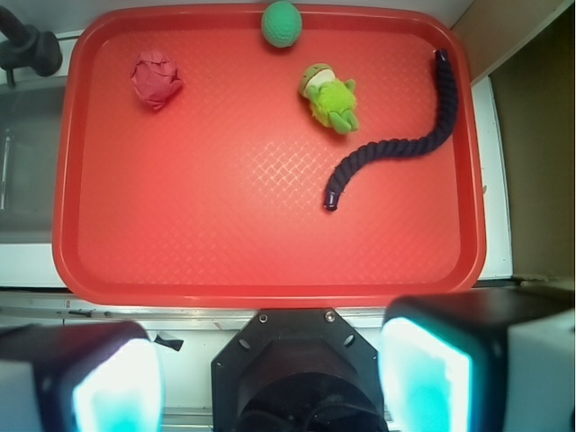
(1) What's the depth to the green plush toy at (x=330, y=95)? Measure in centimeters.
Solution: 27.6
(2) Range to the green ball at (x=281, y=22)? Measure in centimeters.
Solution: 28.2
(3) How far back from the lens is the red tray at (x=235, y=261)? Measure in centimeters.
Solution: 29.1
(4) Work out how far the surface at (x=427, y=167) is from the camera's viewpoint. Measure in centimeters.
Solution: 30.2
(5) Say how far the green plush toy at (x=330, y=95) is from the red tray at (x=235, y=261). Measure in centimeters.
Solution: 18.2
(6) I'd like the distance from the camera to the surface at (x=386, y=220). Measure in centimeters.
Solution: 29.8
